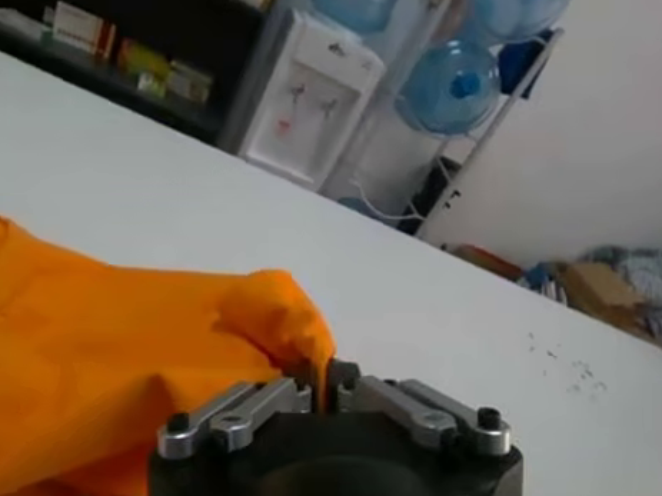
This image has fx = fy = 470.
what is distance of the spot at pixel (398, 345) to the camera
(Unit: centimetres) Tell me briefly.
It's about 40 cm away.
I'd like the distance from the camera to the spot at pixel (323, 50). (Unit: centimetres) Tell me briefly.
Approximately 132 cm.
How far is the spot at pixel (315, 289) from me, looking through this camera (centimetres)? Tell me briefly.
Looks like 41 cm.
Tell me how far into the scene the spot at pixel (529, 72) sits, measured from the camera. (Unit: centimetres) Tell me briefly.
Somewhere near 143 cm.
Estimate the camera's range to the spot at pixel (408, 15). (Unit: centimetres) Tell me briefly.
Maybe 147 cm.
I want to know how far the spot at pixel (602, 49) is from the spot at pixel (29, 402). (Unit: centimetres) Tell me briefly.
I'd say 211 cm.
